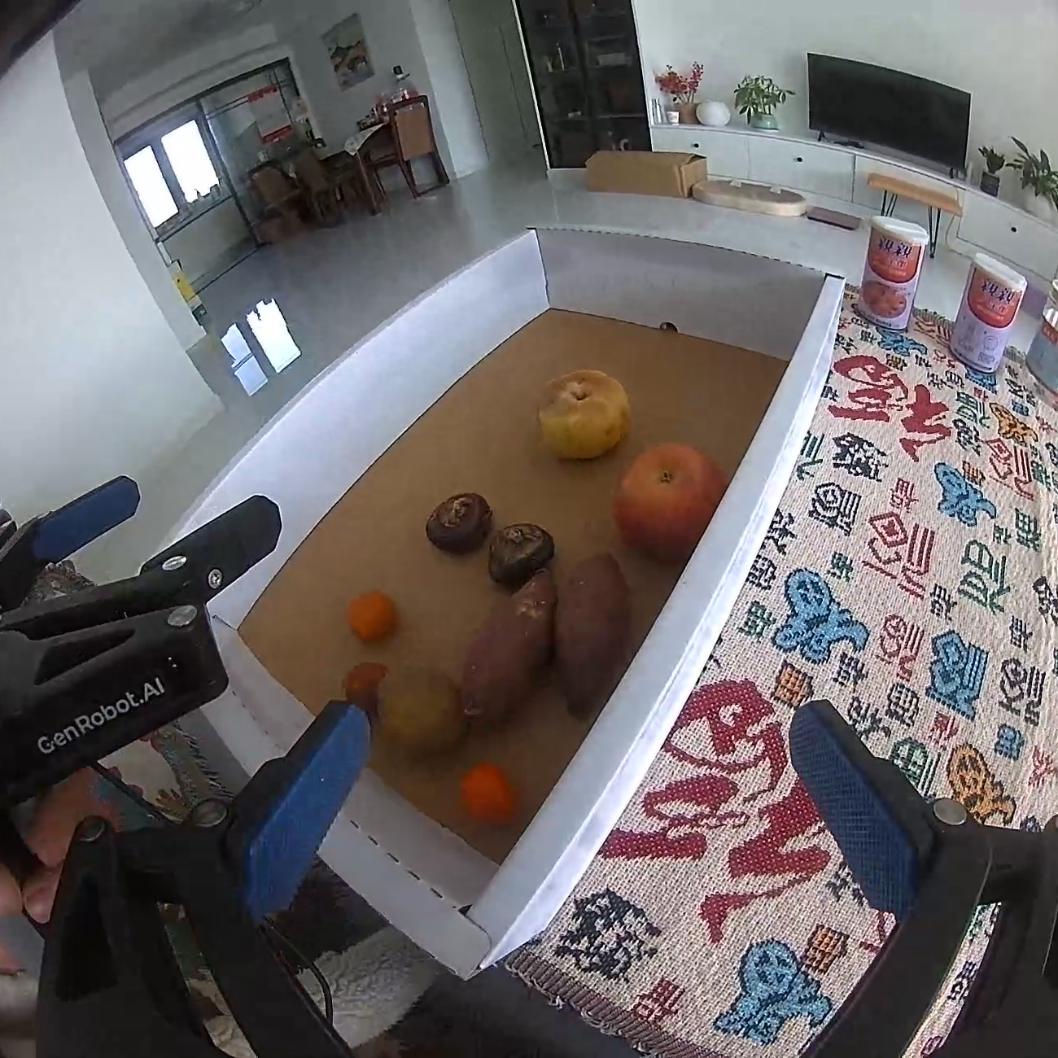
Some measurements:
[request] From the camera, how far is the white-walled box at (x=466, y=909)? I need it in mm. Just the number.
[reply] 133
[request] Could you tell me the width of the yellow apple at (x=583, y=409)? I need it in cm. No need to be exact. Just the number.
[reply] 6
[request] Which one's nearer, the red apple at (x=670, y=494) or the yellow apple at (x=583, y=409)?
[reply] red apple
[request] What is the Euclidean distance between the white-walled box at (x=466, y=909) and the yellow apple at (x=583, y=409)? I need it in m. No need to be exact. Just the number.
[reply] 0.29
